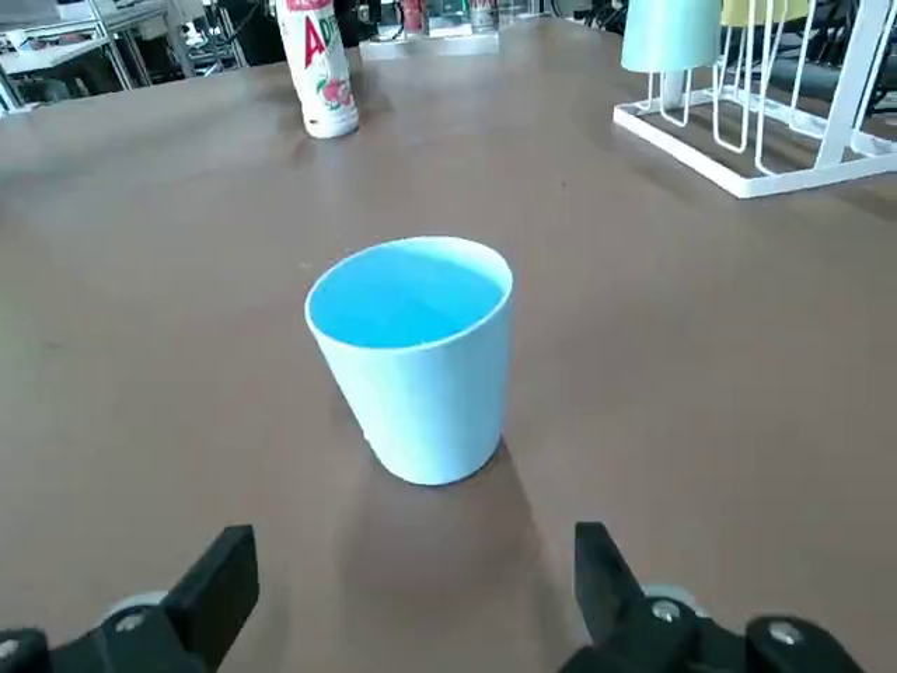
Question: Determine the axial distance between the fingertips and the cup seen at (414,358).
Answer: The cup seen at (414,358): 26 millimetres.

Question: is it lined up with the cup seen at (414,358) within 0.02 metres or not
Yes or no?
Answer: No.

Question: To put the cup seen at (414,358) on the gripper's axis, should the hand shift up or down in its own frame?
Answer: Move the gripper up.

